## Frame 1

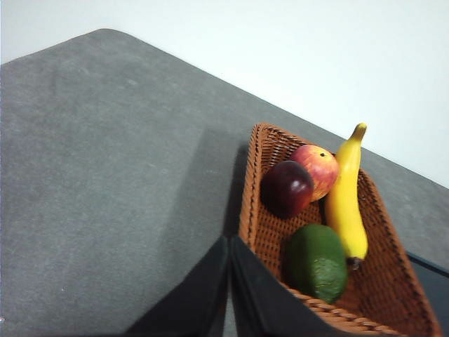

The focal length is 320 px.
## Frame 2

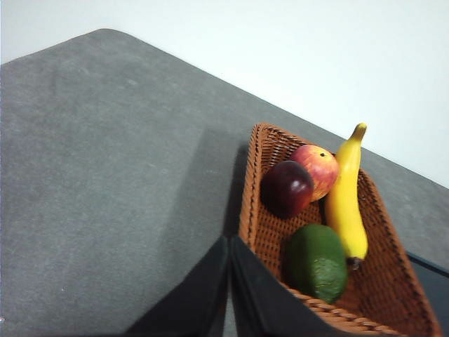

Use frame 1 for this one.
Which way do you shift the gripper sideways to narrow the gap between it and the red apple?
right
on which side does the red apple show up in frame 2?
right
